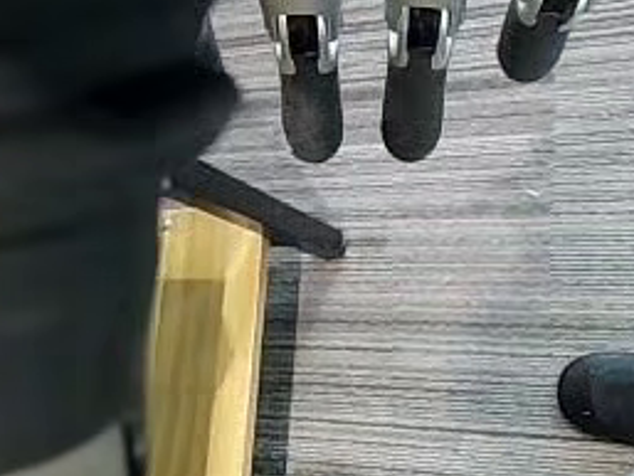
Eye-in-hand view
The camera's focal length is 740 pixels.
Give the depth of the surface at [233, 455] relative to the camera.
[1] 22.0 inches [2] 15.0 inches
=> 1
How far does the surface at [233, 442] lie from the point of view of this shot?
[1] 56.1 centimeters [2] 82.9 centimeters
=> 1
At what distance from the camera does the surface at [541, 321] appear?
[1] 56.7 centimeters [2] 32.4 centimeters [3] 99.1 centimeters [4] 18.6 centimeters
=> 1
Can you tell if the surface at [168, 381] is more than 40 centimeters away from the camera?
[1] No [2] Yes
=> 2
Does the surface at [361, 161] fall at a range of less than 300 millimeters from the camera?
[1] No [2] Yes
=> 1
